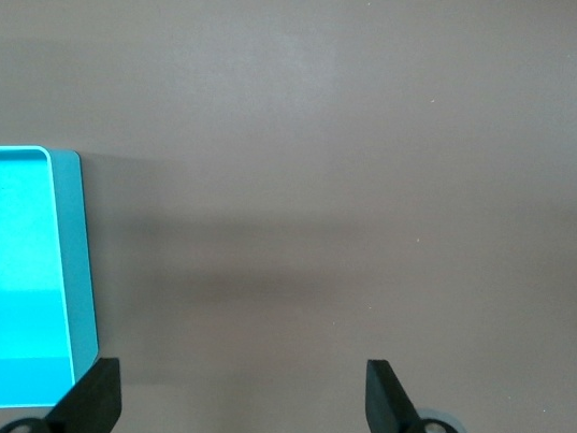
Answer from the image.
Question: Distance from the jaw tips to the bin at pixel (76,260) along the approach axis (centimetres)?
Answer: Still 37.1 cm.

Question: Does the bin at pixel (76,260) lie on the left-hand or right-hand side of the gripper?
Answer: Left.

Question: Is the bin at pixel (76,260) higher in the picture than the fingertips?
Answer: Yes.

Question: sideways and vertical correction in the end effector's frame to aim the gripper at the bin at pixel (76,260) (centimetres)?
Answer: It's 24.3 cm left and 3.5 cm down in the gripper's frame.

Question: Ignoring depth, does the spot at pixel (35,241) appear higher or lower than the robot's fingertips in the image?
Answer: The spot at pixel (35,241) is higher in the image.

